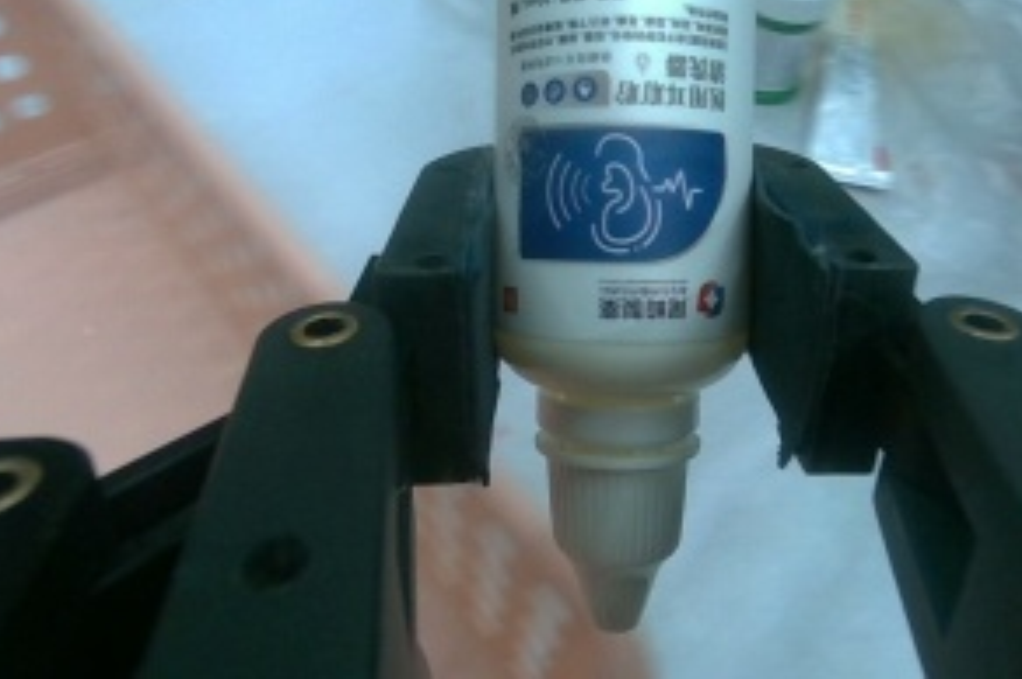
the blue label at (x=621, y=183) estimated length ... 1 in
depth reading for the blue label at (x=621, y=183) ... 4 in
